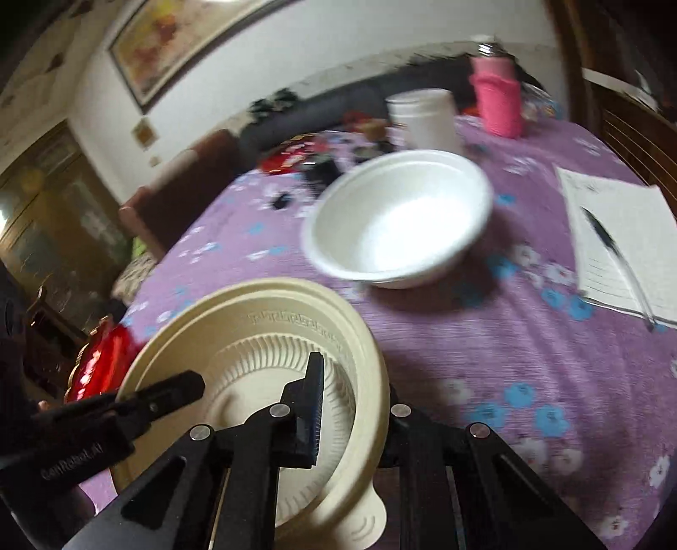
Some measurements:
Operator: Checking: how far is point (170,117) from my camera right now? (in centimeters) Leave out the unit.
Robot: 149.7
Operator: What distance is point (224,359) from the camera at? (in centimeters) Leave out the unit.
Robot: 15.7
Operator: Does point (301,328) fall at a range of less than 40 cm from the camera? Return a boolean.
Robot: True
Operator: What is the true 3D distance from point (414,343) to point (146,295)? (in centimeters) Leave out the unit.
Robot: 47.3
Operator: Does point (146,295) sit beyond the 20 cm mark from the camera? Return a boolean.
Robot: True
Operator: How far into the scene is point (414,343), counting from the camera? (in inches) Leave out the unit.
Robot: 6.6
